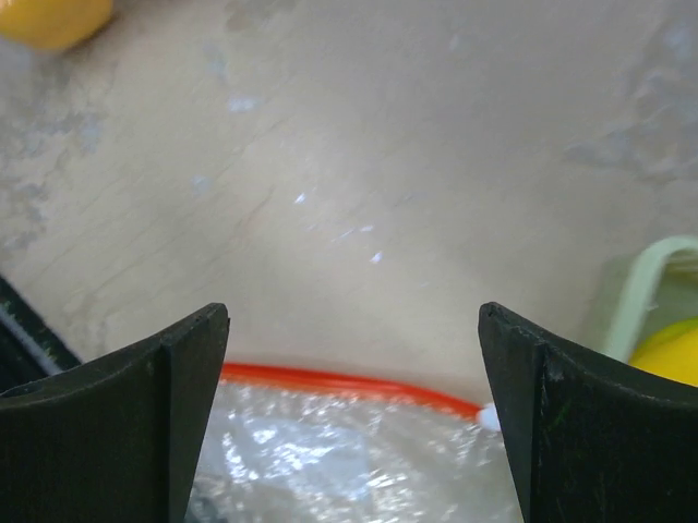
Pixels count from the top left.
> Please identify which of the spot at pixel (428,403) and the spot at pixel (87,256) is nearest the camera.
the spot at pixel (428,403)
> Please identify which of the spot at pixel (140,94) and the spot at pixel (537,220) is nearest the camera.
the spot at pixel (537,220)
> need distance the spot at pixel (428,403) to the spot at pixel (618,133)
about 219mm
> How far does the camera sit from the spot at pixel (618,133)?
about 274mm
> Compute the depth of the spot at pixel (395,204) in camera coordinates.
about 302mm
> Let me check the distance from the spot at pixel (87,256) to the spot at pixel (537,220).
about 351mm
